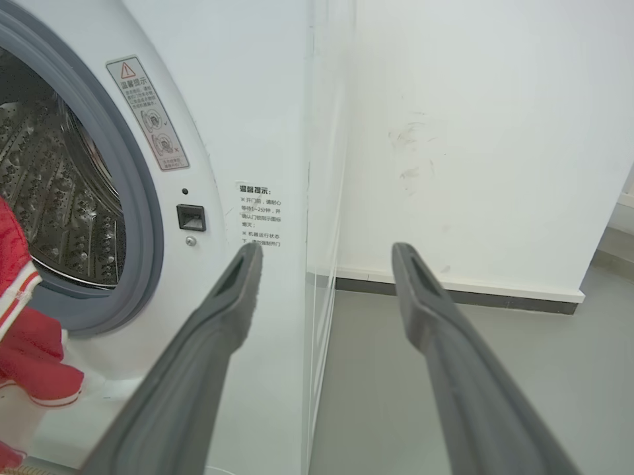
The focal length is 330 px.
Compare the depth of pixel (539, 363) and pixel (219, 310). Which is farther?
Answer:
pixel (539, 363)
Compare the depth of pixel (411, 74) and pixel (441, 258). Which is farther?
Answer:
pixel (441, 258)
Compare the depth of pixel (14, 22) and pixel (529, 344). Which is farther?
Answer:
pixel (529, 344)
